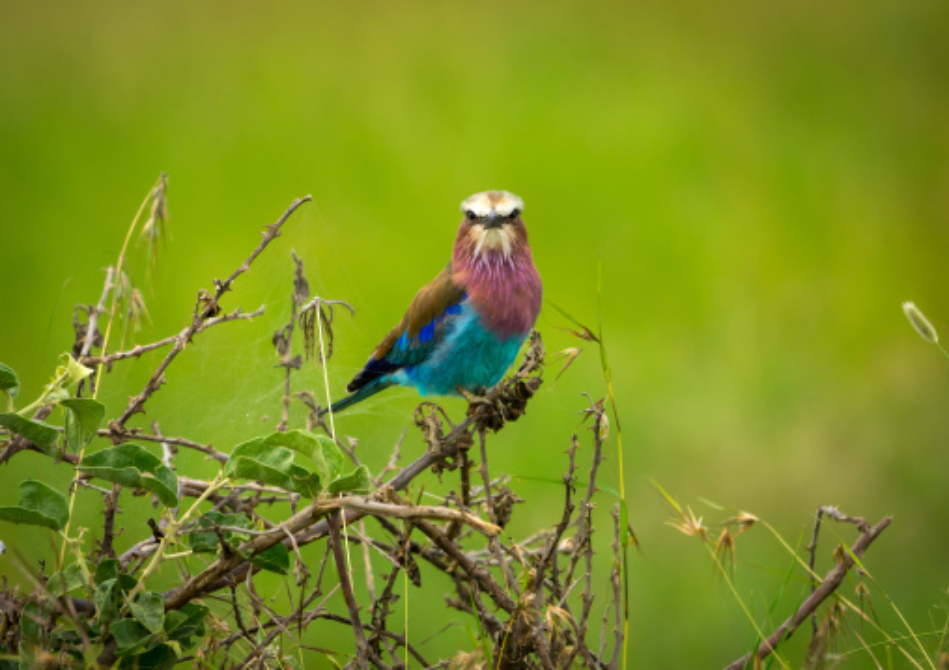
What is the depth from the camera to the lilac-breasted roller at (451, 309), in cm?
976.0
